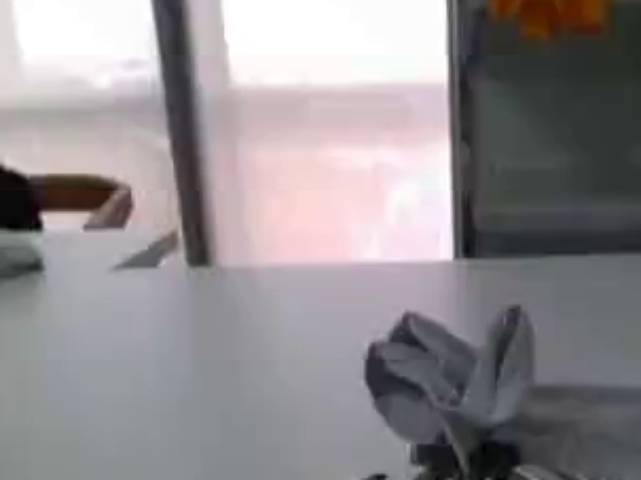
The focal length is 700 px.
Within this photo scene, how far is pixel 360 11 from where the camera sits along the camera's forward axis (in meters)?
1.68

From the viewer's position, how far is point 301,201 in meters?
1.82

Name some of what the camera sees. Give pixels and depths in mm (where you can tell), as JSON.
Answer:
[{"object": "shirt", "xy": [451, 379]}, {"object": "counter", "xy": [83, 415], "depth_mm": 396}]

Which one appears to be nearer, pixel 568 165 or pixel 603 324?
pixel 603 324

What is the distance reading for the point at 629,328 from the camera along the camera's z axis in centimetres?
43.6

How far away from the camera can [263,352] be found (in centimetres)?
46.0

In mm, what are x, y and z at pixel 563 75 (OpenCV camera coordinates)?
(508, -345, 1423)

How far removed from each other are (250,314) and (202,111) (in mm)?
1368

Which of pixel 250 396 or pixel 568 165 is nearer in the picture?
pixel 250 396

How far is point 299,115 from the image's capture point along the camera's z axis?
1773 millimetres

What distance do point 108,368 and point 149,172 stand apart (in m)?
1.50

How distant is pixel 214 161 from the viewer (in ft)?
6.08

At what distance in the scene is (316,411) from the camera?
14.59 inches

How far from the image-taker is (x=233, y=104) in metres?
1.81

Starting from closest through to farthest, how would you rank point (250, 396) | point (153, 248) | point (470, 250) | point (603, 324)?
point (250, 396)
point (603, 324)
point (153, 248)
point (470, 250)

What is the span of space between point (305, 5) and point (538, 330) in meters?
1.42

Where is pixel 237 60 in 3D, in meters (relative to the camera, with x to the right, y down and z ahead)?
(-0.194, -0.436, 1.781)

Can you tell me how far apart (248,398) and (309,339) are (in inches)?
3.61
